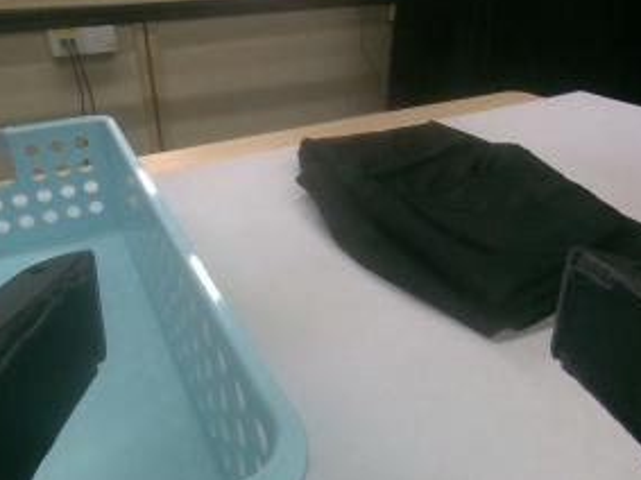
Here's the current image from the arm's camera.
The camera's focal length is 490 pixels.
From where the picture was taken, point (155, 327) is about 26.1 centimetres away.
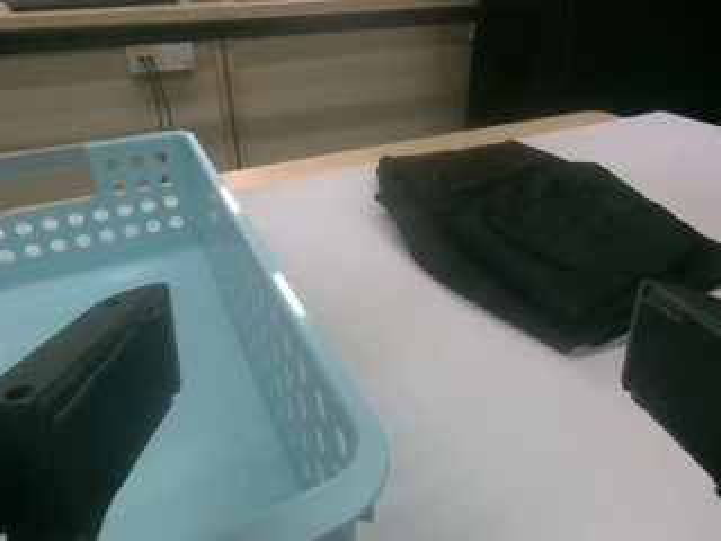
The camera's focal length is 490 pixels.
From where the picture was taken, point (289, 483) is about 19.6 centimetres away.
